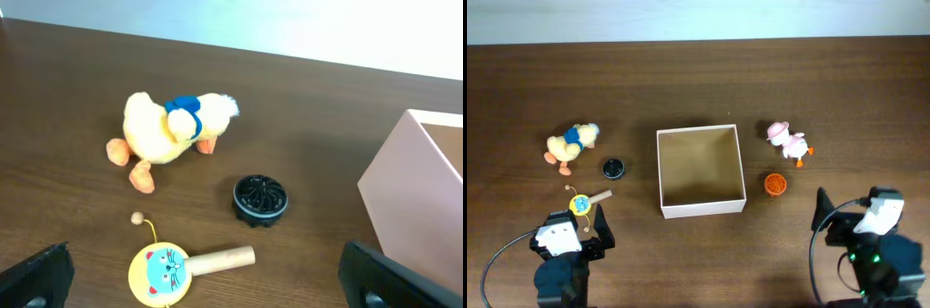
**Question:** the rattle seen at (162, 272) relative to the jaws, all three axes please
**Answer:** left: 0.035 metres, down: 0.105 metres, forward: 0.087 metres

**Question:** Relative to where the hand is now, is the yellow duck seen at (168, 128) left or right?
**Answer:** left

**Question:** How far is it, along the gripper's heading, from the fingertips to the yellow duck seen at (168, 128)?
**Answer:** 0.195 metres

